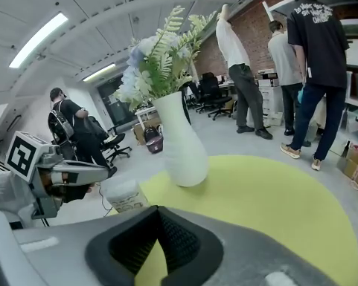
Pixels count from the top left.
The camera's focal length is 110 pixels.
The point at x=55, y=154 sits 0.142 metres from the camera.
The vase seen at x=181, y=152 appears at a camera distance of 0.217 metres.
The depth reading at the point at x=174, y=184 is 0.274 metres.
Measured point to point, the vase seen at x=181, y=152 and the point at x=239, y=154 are 1.367 metres apart.
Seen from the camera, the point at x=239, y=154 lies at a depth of 1.357 metres.
